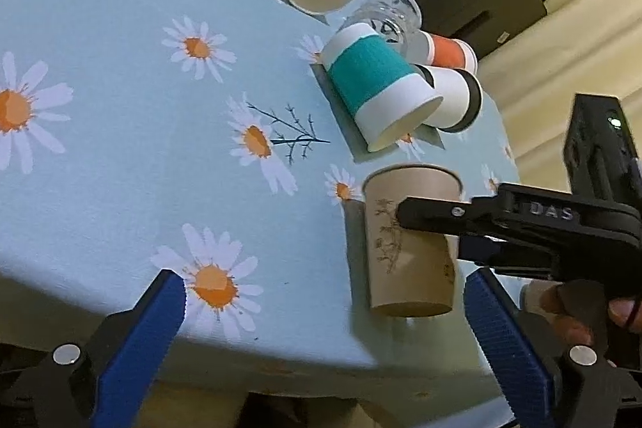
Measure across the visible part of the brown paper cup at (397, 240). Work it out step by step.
True span ≈ 5.4 cm
Edges: (367, 240), (453, 240)
Span in the image = 453 - 367 = 86 px
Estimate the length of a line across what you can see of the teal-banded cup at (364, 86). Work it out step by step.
True span ≈ 5.9 cm
Edges: (343, 101), (405, 61)
Span in the image = √((405 - 343)² + (101 - 61)²) = 74 px
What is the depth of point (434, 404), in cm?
44.5
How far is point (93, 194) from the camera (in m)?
0.158
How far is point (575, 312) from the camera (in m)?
0.185
